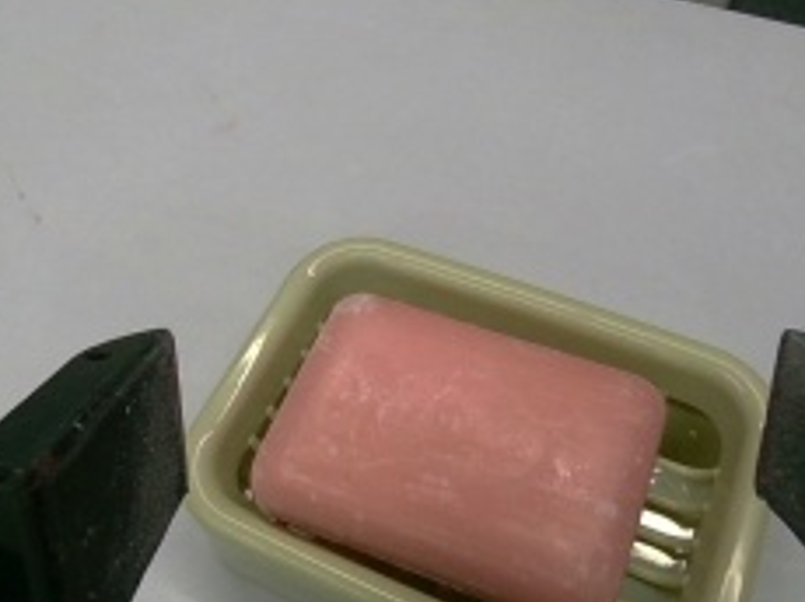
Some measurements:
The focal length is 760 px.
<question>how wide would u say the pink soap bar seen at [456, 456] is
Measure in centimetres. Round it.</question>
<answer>That'd be about 5 cm.</answer>
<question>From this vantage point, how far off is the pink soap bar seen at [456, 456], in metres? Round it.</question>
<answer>Roughly 0.15 m from the viewpoint.</answer>
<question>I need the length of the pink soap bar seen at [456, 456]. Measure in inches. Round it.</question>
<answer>3 in or so.</answer>
